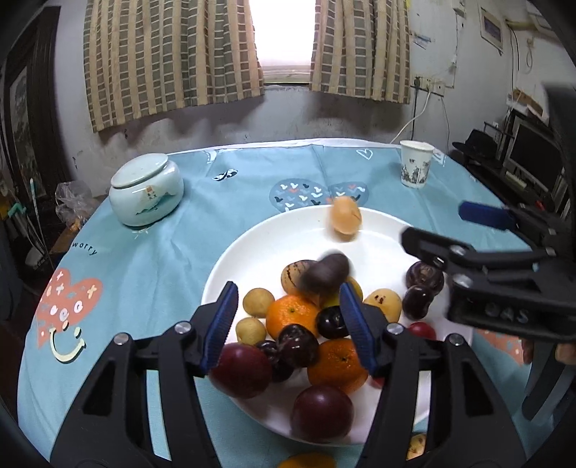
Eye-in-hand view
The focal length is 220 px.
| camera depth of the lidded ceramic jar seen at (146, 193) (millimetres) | 269 |
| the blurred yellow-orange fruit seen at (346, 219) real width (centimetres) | 4 |
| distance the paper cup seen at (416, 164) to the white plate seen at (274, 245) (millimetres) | 309 |
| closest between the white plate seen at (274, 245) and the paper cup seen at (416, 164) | white plate |
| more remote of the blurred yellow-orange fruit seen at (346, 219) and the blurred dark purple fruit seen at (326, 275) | blurred yellow-orange fruit |
